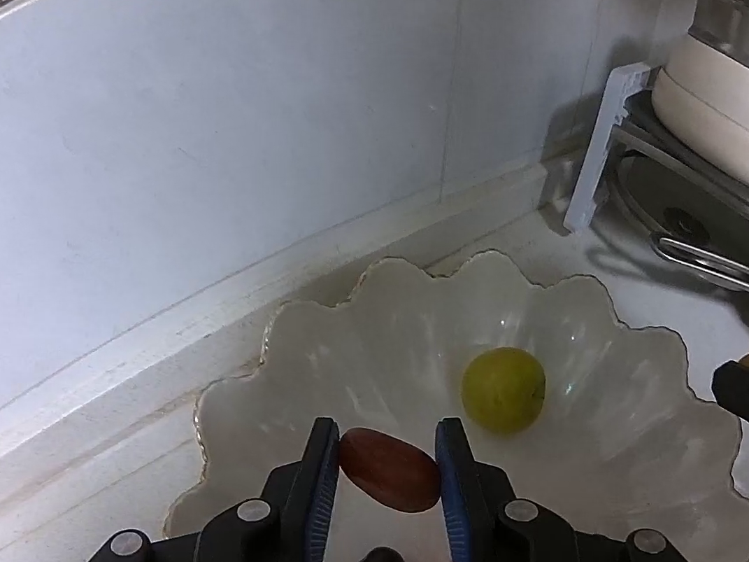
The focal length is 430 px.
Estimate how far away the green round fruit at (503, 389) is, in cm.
23.7
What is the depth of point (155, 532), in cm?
20.0
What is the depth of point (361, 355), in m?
0.235
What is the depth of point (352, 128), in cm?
23.1
